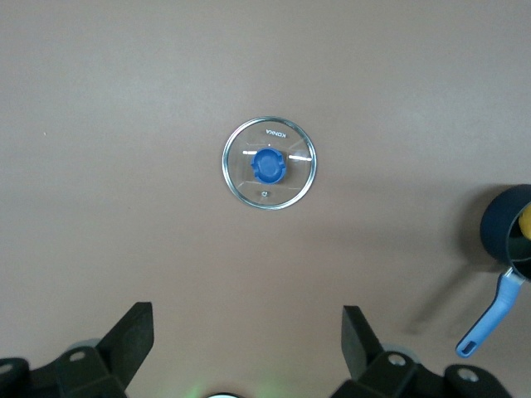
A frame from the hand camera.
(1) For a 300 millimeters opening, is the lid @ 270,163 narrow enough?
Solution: yes
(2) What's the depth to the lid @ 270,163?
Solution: Approximately 543 millimeters.
